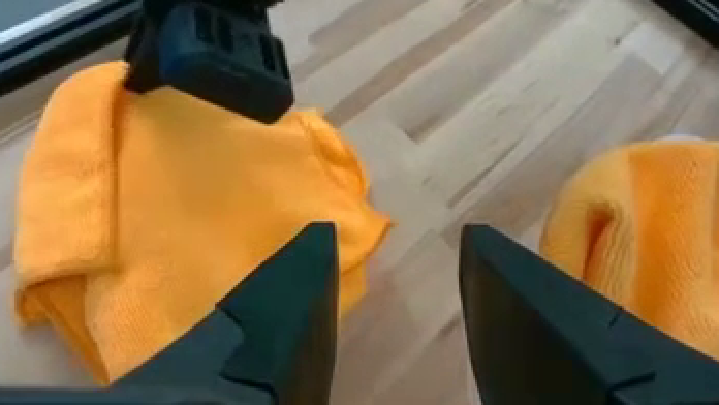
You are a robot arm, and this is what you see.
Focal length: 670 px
the orange cloth at (172, 189) fingertip range:
24.3 cm
